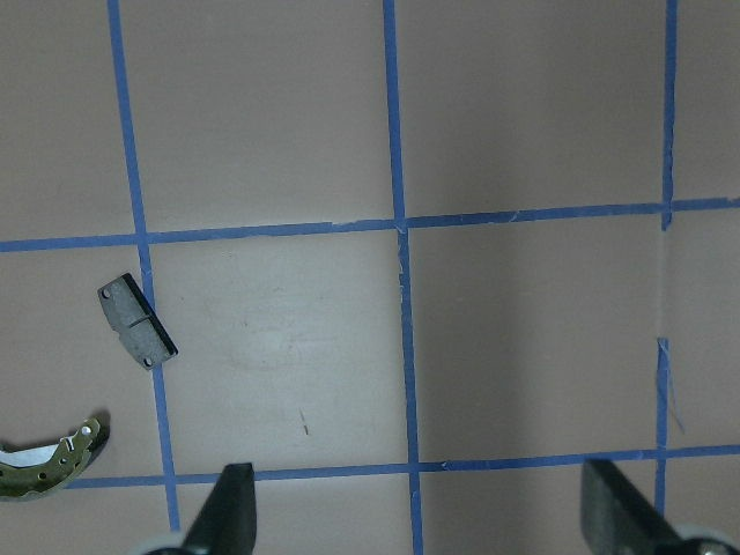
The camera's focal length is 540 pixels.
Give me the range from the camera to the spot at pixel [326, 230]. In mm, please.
It's roughly 493 mm from the lens.

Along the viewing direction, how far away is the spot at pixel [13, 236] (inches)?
Roughly 19.5 in from the viewpoint.

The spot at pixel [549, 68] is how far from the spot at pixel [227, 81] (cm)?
28.5 cm or so.

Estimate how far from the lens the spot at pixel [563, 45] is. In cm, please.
I'd estimate 46.8 cm.

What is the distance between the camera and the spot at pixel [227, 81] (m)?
Its depth is about 0.475 m.

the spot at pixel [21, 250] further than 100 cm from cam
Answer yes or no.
no

